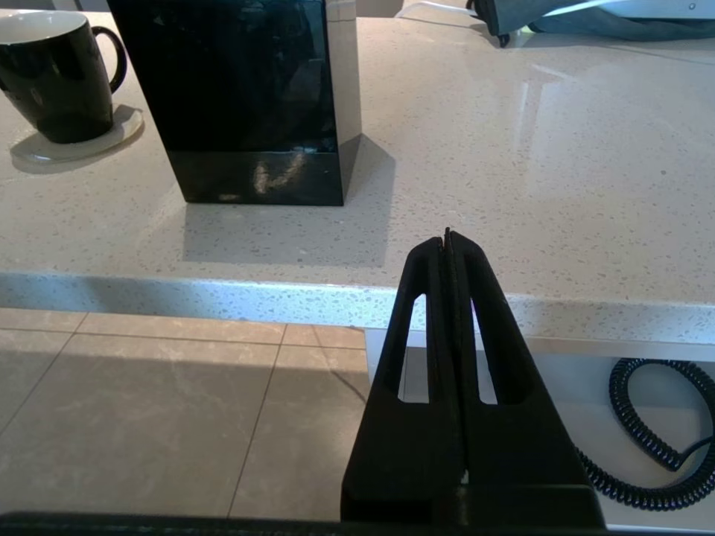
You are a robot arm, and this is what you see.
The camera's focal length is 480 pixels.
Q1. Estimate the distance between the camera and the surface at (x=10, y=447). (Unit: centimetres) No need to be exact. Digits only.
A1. 123

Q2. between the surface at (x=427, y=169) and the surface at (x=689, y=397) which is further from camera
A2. surface at (x=689, y=397)

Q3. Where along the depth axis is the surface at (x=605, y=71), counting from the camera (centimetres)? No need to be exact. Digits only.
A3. 55

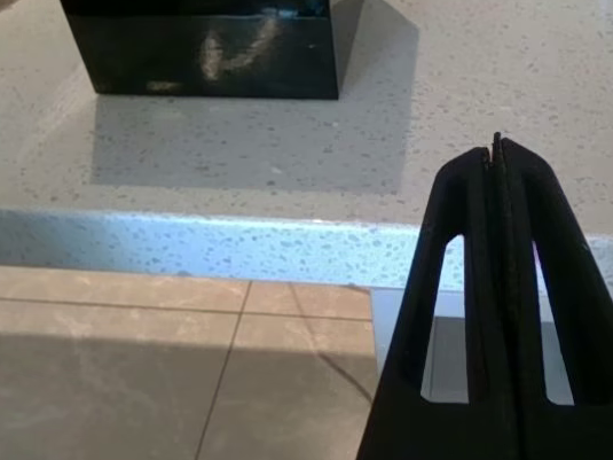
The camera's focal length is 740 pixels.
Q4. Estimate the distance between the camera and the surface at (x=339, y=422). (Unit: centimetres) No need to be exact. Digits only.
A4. 122

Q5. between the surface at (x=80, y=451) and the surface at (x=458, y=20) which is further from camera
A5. surface at (x=80, y=451)

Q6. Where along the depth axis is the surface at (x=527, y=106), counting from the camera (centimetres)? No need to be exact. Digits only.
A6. 36

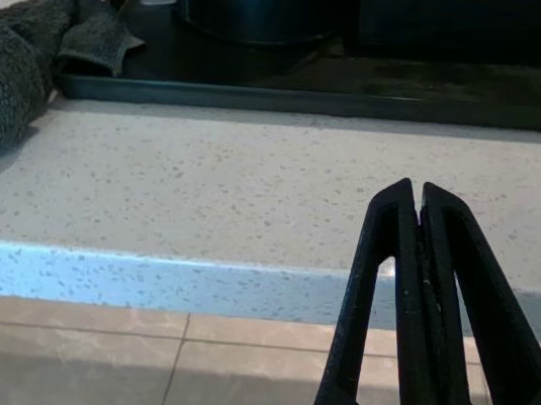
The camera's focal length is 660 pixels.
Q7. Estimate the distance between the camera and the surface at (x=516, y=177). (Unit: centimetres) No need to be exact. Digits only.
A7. 38

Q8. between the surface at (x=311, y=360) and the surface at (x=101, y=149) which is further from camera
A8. surface at (x=311, y=360)

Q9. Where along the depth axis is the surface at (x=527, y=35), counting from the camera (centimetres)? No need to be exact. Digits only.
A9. 47

